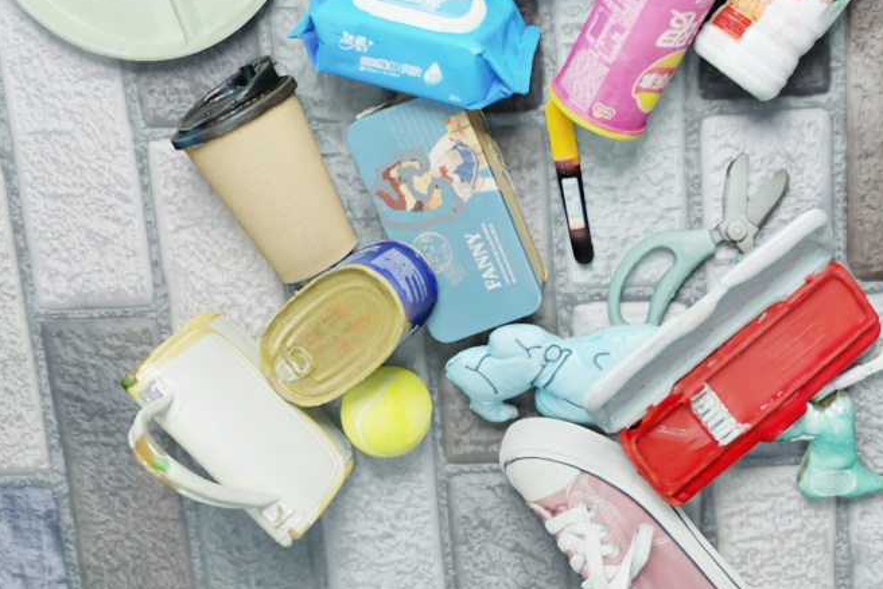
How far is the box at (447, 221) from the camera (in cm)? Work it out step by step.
Edge pixels: (400, 95), (499, 326)
True size parallel to the image plane ≈ 17.5 cm
Size in the image = √((499 - 400)² + (326 - 95)²) = 251 px
Focal length ≈ 1240 px
Depth = focal length · true size / size in the image = 1240 · 17.5 / 251 = 86.5 cm
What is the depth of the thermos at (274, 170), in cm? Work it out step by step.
Edge pixels: (213, 88), (349, 255)
True size parallel to the image plane ≈ 14.9 cm
Size in the image = √((349 - 213)² + (255 - 88)²) = 215 px
Depth = focal length · true size / size in the image = 1240 · 14.9 / 215 = 85.9 cm
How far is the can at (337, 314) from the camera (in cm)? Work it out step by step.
Edge pixels: (270, 383), (425, 261)
True size parallel to the image plane ≈ 13.6 cm
Size in the image = √((425 - 270)² + (383 - 261)²) = 197 px
Depth = focal length · true size / size in the image = 1240 · 13.6 / 197 = 85.6 cm
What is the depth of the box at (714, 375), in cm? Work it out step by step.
Edge pixels: (629, 457), (850, 273)
True size parallel to the image plane ≈ 19.5 cm
Size in the image = √((850 - 629)² + (457 - 273)²) = 288 px
Depth = focal length · true size / size in the image = 1240 · 19.5 / 288 = 84.0 cm
